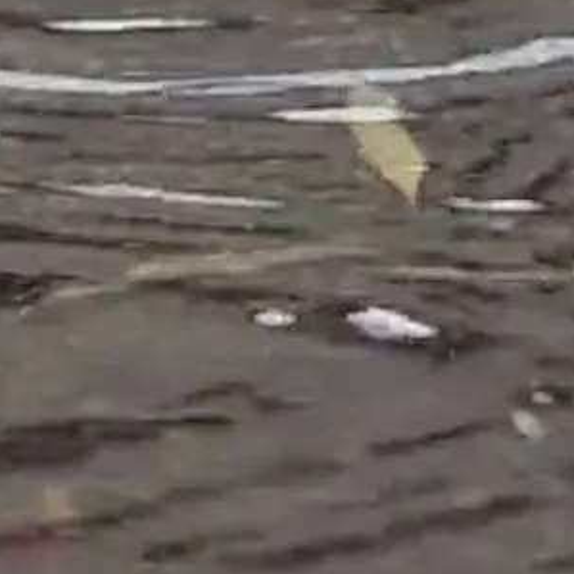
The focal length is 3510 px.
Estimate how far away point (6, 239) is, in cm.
79.1
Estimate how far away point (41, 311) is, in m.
0.776
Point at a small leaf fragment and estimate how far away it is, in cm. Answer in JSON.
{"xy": [386, 141], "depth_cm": 82.0}
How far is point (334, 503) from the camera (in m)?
0.748
